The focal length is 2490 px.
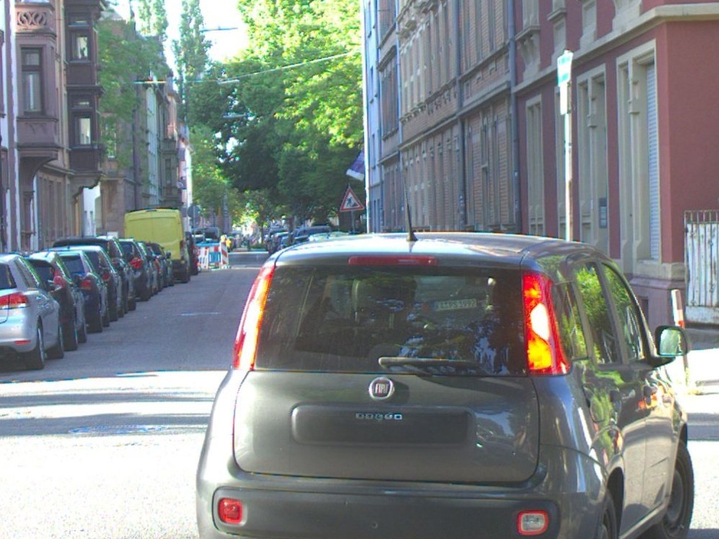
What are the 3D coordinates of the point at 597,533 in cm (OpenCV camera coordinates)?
(88, 97, 923)

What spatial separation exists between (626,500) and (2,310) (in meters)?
21.1

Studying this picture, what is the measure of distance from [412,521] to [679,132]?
73.4 ft

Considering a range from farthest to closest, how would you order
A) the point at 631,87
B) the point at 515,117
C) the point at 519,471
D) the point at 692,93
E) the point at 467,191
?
1. the point at 467,191
2. the point at 515,117
3. the point at 631,87
4. the point at 692,93
5. the point at 519,471

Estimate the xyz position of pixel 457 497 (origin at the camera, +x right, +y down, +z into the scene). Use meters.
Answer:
(0.36, 0.83, 9.17)

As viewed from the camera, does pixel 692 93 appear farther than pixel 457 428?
Yes

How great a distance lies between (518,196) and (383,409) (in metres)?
43.5

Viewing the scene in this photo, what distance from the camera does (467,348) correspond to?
30.5 feet

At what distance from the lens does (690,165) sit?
101 ft

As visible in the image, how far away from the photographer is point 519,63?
51.5m

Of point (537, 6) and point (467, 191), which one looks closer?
point (537, 6)

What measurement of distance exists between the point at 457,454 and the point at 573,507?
0.47 meters

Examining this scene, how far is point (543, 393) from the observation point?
924 centimetres

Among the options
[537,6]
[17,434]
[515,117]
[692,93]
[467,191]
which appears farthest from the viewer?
[467,191]

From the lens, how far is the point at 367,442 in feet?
30.7

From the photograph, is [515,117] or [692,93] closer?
[692,93]

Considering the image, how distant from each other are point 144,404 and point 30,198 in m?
49.1

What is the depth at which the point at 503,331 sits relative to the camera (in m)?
9.19

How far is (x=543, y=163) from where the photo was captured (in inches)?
1859

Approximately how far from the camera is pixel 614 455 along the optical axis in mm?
9205

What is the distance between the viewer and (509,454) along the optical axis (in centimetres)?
920

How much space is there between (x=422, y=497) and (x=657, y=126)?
2444 centimetres

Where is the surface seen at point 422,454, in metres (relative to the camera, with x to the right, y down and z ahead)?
(0.23, 0.68, 9.25)
